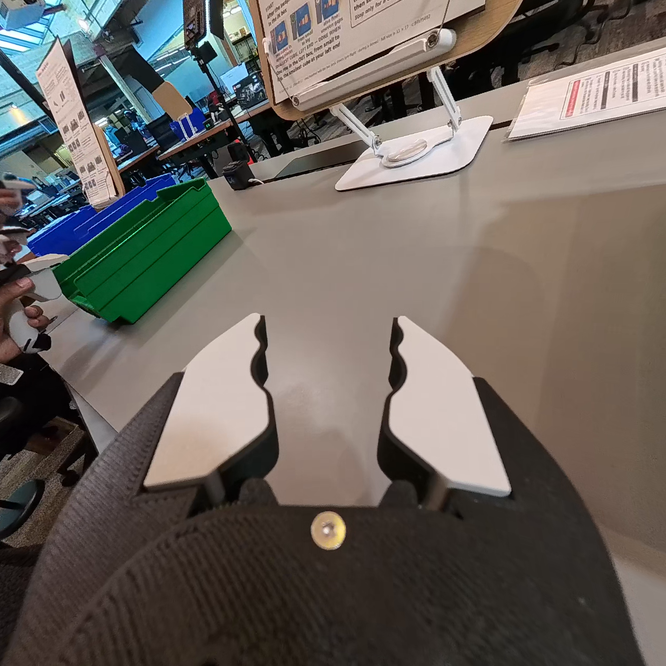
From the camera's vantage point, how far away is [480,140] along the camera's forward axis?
1.336 ft

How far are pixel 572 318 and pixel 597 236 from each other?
0.090 meters

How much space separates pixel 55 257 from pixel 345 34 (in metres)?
0.501

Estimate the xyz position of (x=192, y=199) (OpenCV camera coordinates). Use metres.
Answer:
(-0.250, -0.235, 0.501)

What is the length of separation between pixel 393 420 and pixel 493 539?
1.22 inches

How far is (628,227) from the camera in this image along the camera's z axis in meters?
0.228

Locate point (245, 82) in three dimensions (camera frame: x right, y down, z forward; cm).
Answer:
(-60.9, -172.5, 197.0)

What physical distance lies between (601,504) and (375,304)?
0.660ft

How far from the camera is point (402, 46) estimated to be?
299mm

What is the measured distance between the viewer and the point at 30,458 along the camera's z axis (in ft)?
5.288

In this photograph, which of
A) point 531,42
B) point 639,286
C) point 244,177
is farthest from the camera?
point 531,42

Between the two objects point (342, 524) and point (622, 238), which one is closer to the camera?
point (342, 524)

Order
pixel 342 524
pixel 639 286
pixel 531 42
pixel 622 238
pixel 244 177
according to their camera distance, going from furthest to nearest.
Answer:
pixel 531 42
pixel 244 177
pixel 622 238
pixel 639 286
pixel 342 524

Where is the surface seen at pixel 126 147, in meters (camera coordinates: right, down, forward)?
(-2.968, -2.651, 4.058)

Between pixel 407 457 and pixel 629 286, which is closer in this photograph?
pixel 407 457

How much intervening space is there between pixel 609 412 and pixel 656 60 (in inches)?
20.18

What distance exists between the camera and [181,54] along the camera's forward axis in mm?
4969

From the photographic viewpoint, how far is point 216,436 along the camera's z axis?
0.232ft

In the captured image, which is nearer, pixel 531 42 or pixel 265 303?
pixel 265 303

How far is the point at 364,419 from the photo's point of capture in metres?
0.209

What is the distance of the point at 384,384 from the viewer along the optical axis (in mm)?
222

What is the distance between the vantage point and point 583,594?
0.155 feet

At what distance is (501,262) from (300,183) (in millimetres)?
489
